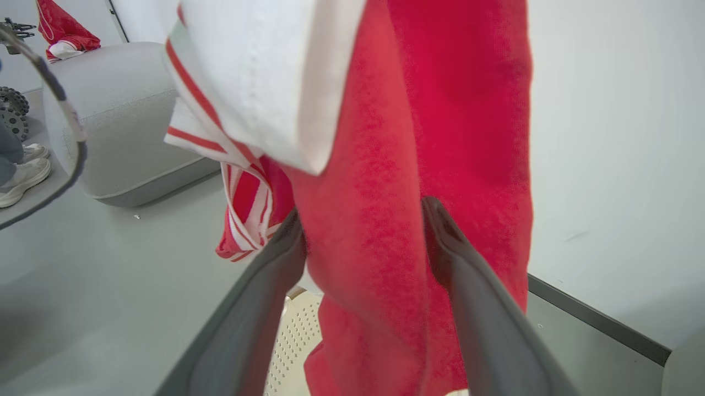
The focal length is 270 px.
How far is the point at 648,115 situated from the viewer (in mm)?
312

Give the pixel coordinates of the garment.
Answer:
(457, 110)

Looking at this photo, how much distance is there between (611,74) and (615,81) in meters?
0.010

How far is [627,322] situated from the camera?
42.8 cm

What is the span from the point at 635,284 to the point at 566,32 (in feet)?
1.289

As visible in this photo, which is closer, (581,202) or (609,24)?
(609,24)

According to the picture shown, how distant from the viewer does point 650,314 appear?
0.397 metres

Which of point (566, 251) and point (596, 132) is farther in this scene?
point (566, 251)

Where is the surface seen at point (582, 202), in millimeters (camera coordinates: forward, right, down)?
(410, 356, 12)

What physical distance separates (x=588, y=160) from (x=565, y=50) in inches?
6.19

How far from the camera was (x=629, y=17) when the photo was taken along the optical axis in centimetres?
28.8

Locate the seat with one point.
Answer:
(110,121)

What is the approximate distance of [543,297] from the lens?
50.0 cm

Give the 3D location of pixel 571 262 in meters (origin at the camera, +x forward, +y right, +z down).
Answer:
(0.463, 0.383, 0.119)

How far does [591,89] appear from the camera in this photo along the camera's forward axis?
34.4cm

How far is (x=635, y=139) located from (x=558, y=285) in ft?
0.977

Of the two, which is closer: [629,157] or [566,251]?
[629,157]

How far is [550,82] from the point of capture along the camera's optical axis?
0.375 metres

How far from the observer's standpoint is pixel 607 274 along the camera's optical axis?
42.6 centimetres
